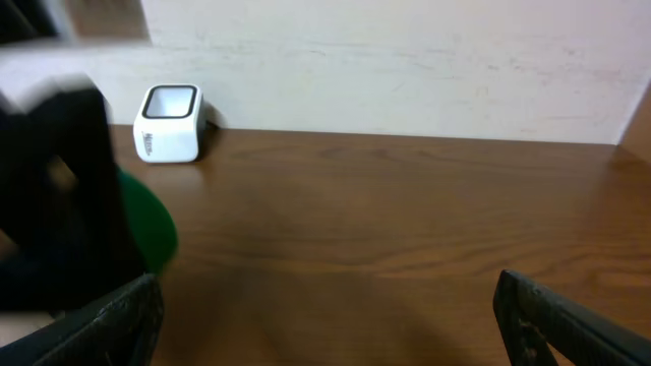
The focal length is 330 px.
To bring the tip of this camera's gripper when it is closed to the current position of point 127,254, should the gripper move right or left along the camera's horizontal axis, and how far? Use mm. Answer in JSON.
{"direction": "left", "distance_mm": 67}

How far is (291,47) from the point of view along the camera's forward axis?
0.536 metres

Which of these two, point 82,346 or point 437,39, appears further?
point 437,39

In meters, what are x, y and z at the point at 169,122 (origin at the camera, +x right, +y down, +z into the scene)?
(-0.216, -0.084, 0.465)

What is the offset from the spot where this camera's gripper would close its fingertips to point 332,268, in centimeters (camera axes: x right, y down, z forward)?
(1.0, 5.1, 23.2)

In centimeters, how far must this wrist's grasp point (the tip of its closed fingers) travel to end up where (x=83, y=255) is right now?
7.8

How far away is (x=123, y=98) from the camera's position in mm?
585

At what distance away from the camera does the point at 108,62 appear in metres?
0.555

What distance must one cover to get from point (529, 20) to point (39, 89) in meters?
0.833

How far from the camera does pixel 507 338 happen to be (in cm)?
8.9

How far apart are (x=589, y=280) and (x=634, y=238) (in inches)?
4.69

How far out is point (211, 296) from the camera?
0.959 ft

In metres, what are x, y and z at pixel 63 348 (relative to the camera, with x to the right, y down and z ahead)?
(-0.049, 0.031, 0.061)

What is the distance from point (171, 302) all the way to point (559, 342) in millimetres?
290

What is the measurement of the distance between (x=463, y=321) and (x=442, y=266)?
0.063 meters

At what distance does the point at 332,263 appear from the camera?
332 mm

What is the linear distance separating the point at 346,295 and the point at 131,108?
20.80 inches

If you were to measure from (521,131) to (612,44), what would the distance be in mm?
180

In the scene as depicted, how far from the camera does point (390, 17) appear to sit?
51.1cm

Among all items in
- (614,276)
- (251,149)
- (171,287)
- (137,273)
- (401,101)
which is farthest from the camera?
(401,101)

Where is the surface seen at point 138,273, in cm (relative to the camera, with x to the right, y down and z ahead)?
(-6.8, 3.4, 12.1)

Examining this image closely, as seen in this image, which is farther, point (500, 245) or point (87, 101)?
point (500, 245)

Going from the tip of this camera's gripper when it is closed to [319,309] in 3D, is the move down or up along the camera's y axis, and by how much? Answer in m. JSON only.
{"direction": "down", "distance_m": 0.076}

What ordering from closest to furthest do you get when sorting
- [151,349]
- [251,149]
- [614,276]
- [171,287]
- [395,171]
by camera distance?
1. [151,349]
2. [171,287]
3. [614,276]
4. [395,171]
5. [251,149]

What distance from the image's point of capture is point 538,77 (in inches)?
21.77

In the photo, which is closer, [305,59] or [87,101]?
[87,101]

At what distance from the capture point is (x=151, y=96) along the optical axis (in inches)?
19.75
